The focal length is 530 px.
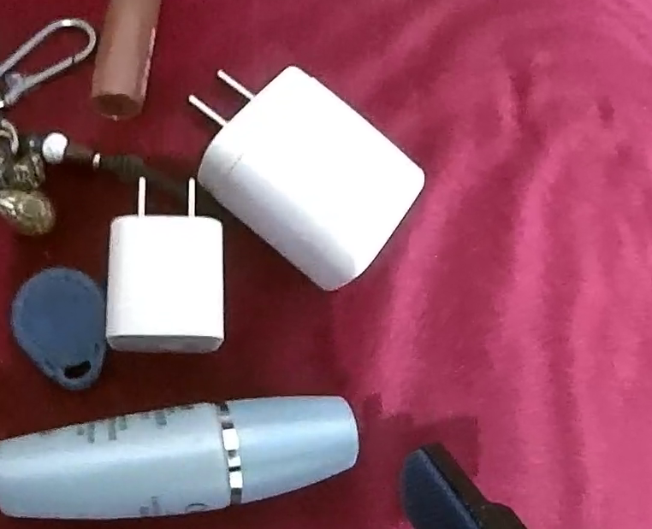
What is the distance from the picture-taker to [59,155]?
0.453 ft

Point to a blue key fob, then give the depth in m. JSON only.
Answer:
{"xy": [60, 315], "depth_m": 0.127}

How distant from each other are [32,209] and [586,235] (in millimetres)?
209

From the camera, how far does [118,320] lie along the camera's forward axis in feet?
0.375

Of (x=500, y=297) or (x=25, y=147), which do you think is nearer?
(x=25, y=147)

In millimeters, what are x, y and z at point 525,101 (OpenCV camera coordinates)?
(90, -70, 212)

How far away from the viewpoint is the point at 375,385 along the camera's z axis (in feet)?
0.514

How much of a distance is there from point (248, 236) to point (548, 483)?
0.140 m

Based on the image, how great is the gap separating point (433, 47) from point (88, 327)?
16.8 cm

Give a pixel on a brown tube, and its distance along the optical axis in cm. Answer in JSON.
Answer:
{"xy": [131, 27], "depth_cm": 14.6}

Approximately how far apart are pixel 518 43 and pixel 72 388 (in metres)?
0.232

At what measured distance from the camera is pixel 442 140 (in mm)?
189

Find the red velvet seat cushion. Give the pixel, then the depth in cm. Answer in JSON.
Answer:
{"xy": [541, 216], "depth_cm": 19.8}

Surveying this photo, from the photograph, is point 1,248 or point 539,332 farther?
point 539,332

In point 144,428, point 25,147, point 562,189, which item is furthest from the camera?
point 562,189

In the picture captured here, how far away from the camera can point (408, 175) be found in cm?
14.6

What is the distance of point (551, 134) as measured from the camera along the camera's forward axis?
0.213 m

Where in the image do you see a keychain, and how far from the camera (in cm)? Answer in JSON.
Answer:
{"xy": [8, 155], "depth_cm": 13.2}

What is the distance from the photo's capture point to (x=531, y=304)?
18.6 centimetres

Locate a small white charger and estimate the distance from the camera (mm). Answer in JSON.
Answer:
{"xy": [166, 280], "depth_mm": 119}

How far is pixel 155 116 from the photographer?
0.155 metres

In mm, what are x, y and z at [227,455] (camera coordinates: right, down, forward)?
(-21, 44, 113)

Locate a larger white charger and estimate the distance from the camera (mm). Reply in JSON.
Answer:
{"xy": [313, 178], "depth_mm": 137}
